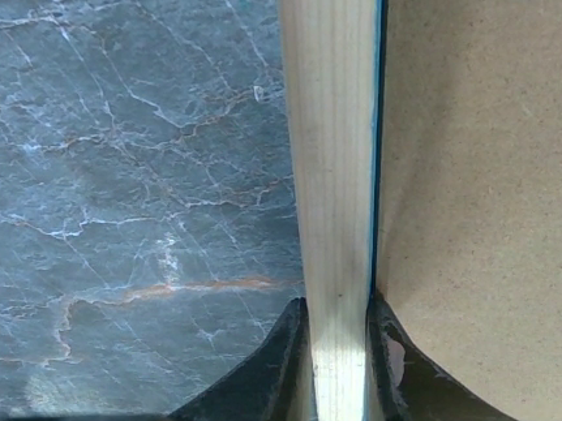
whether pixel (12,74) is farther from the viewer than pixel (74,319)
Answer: no
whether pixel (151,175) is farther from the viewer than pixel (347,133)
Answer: yes
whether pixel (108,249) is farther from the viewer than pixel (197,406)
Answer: yes
